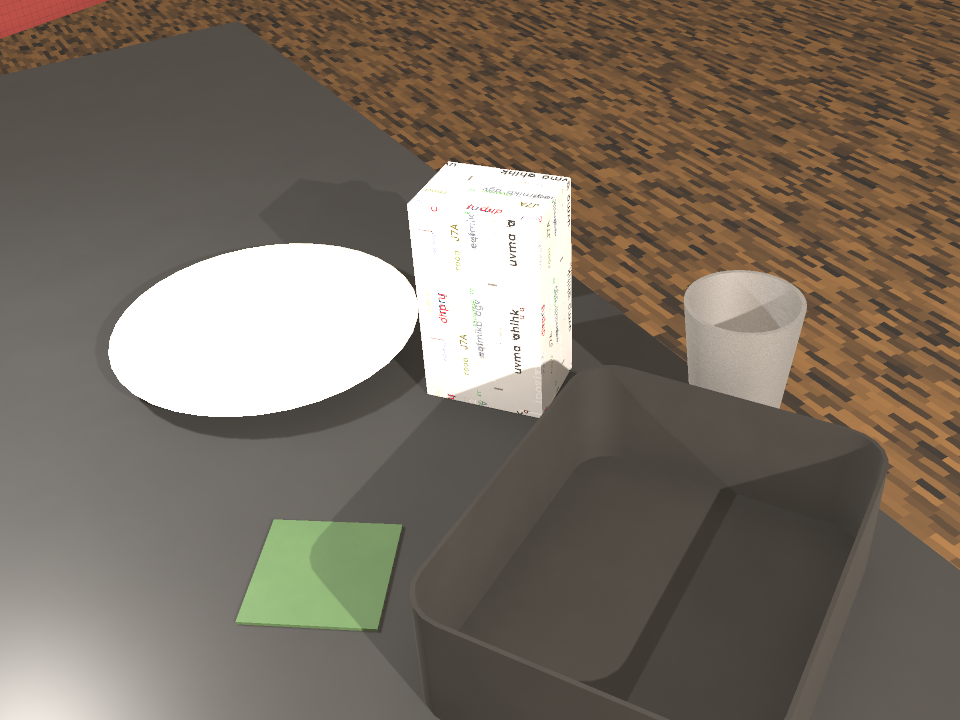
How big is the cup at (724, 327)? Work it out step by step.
Actual size: about 7.1 cm
Edge pixels: (685, 317), (795, 347)
Apparent size = sqrt((795 - 685)^2 + (347 - 317)^2) = 114 px
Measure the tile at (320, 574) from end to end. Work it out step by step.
Actual size: about 8.6 cm
Edge pixels: (254, 571), (389, 578)
Apparent size = sqrt((389 - 254)^2 + (578 - 571)^2) = 135 px
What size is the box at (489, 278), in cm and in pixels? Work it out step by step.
Actual size: about 17.4 cm
Edge pixels: (488, 167), (491, 407)
Apparent size = sqrt((491 - 488)^2 + (407 - 167)^2) = 240 px
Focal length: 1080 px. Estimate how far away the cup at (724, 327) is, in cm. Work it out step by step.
Depth = focal length * actual size / apparent size = 1080 * 7.1 / 114 = 67.3 cm
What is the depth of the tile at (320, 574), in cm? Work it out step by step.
Depth = focal length * actual size / apparent size = 1080 * 8.6 / 135 = 68.8 cm
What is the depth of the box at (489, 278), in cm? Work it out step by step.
Depth = focal length * actual size / apparent size = 1080 * 17.4 / 240 = 78.3 cm
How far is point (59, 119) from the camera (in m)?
1.29
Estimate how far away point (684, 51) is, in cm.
324.8
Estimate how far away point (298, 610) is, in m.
0.65
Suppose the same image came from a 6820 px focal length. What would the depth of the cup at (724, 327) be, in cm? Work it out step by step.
Depth = focal length * actual size / apparent size = 6820 * 7.1 / 114 = 424.8 cm
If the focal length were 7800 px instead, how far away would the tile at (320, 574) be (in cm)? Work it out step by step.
Depth = focal length * actual size / apparent size = 7800 * 8.6 / 135 = 496.9 cm
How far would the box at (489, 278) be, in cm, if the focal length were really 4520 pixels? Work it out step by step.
Depth = focal length * actual size / apparent size = 4520 * 17.4 / 240 = 327.7 cm
